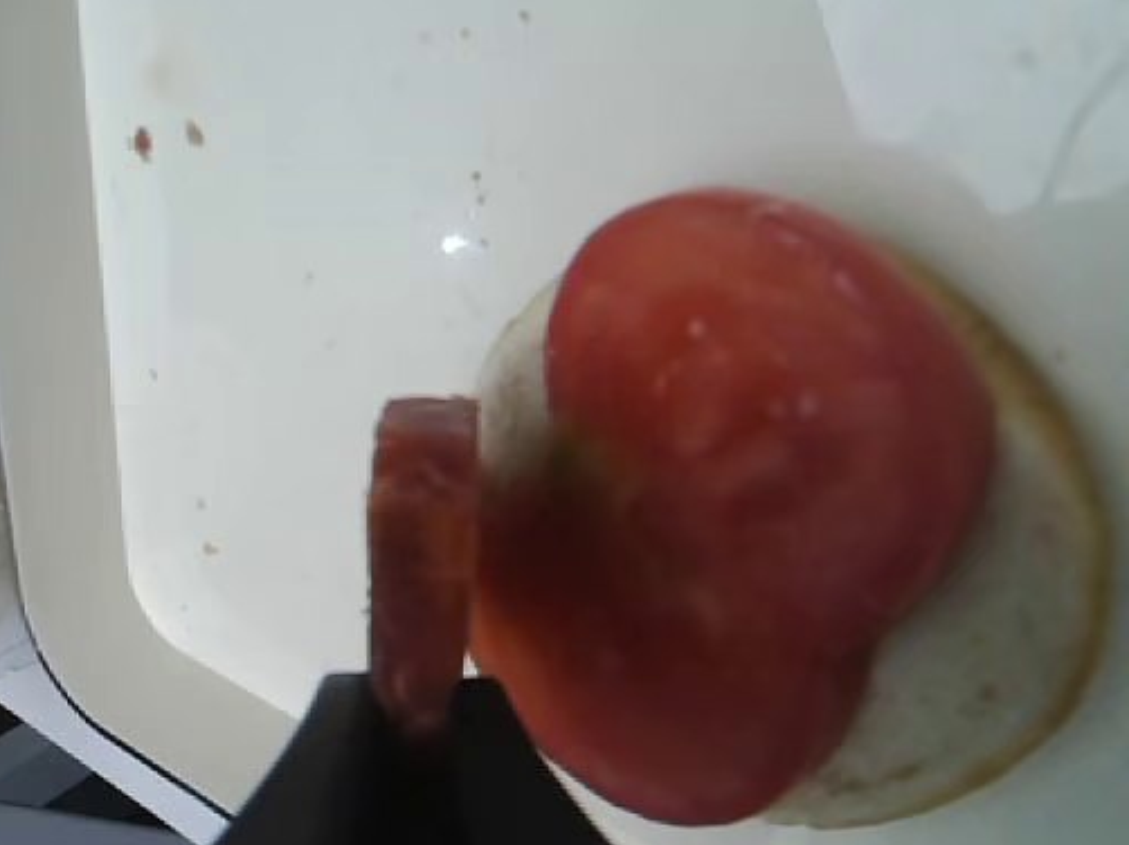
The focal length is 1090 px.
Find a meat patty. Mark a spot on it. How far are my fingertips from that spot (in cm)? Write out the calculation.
Where the fingertips would meet: pixel (413, 763), depth ≈ 11.9 cm
Meat patty: pixel (426, 565), depth ≈ 11.2 cm
Forward = object depth - fingertip depth = 11.2 - 11.9 = -0.7 cm
Right of the fingertips ≈ 0.1 cm
Down from the fingertips ≈ -2.2 cm
Total distance = sqrt(forward^2 + right^2 + down^2) = sqrt((-0.7)^2 + 0.1^2 + (-2.2)^2) = 2.3 cm
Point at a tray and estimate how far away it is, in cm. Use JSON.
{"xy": [345, 250], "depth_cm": 19.0}
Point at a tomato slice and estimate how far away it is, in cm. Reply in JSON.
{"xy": [736, 506], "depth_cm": 13.4}
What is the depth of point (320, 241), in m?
0.193
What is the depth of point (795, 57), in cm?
13.4
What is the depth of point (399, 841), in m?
0.114
